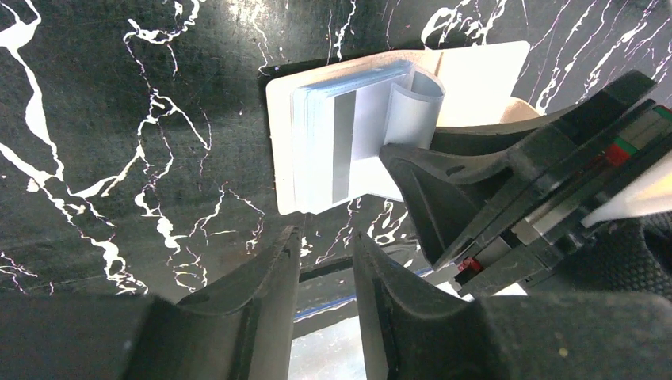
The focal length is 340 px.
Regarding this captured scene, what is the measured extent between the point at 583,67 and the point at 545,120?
17.5 cm

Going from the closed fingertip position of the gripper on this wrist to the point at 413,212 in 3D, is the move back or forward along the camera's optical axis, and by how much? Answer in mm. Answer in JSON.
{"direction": "forward", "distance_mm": 52}

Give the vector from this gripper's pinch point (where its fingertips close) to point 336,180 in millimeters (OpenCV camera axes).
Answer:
(7, -26, 68)

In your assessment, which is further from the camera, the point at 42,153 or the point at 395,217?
the point at 395,217

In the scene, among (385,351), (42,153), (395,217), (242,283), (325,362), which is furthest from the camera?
(325,362)

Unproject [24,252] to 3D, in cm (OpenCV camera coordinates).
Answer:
(-16.0, 3.1, 17.8)

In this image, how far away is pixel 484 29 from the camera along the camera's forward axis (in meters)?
0.203

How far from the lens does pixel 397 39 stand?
0.597 ft

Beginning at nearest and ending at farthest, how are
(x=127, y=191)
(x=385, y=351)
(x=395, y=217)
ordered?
(x=385, y=351), (x=127, y=191), (x=395, y=217)

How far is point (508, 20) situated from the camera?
205 millimetres

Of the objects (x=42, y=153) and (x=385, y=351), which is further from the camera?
(x=42, y=153)

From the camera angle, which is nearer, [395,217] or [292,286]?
[292,286]

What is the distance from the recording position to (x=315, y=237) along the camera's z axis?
0.921 feet

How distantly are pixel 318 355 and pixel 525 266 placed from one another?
1.397 feet

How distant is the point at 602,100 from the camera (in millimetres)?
119

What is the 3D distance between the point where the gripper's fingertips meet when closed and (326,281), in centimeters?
21.2

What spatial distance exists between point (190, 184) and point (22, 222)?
0.260 ft

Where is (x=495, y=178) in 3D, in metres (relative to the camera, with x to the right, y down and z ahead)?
(0.065, -0.006, 0.133)

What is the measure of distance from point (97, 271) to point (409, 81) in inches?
8.55

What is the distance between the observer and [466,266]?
16.9 cm

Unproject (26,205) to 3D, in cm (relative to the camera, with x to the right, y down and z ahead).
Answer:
(-14.4, 0.6, 16.0)

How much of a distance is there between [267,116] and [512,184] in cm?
12.2

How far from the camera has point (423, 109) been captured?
18.1 centimetres

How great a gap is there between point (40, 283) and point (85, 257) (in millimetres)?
30

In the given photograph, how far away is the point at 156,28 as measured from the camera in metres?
0.133

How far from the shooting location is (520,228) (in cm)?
11.6

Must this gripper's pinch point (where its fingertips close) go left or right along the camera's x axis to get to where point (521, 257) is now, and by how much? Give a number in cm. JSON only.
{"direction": "right", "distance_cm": 7.2}
